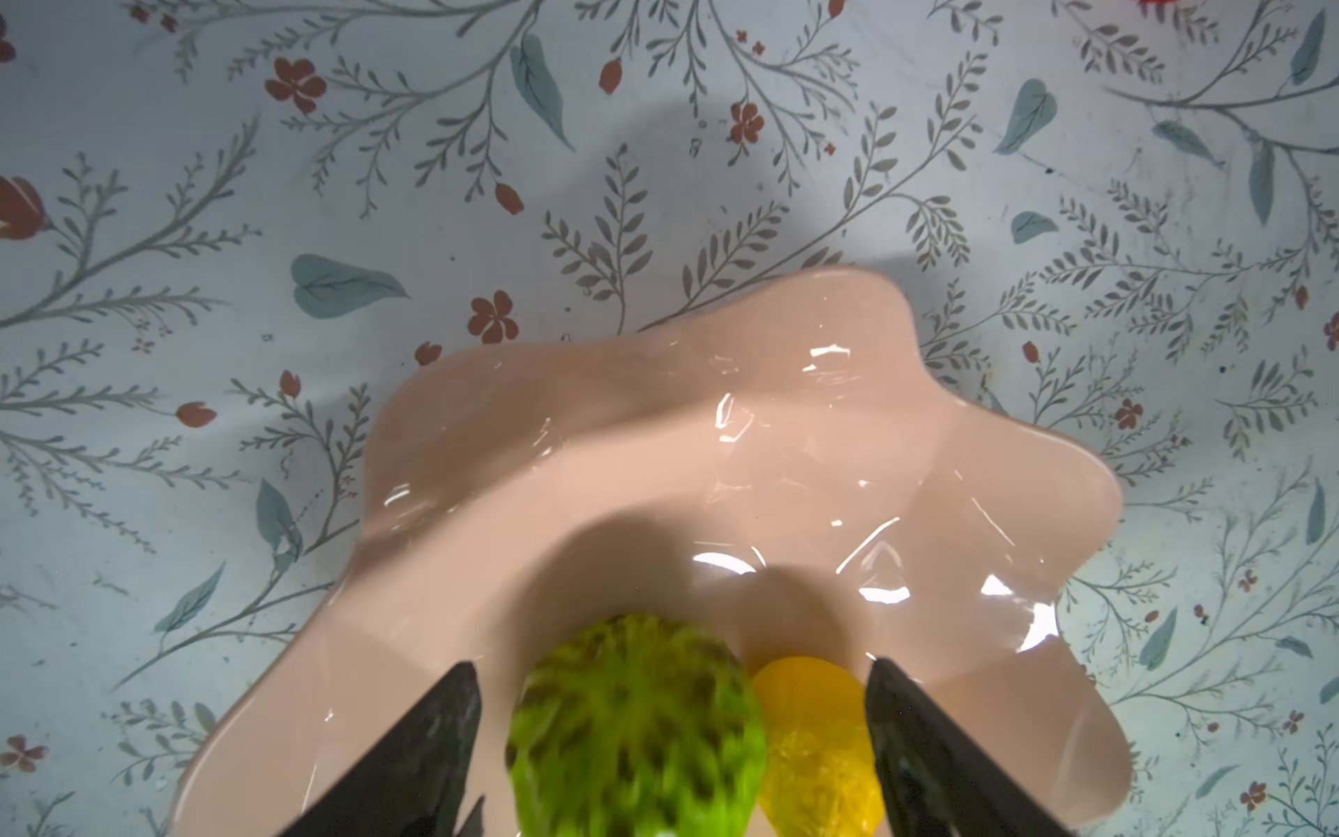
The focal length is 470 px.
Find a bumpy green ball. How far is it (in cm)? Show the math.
Pixel: (639, 736)
Opposite edges: (510, 725), (763, 725)
Size in the image = 763 - 510 = 253 px
Actual size ≈ 7.0 cm
Depth = focal length * actual size / size in the image = 470 * 7.0 / 253 = 13.0 cm
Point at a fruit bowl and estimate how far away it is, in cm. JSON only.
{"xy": [736, 472], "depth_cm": 15.8}
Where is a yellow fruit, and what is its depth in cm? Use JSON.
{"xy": [820, 797], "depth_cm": 13.8}
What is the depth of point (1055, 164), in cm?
19.1
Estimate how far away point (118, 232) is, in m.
0.135
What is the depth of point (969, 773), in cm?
6.6
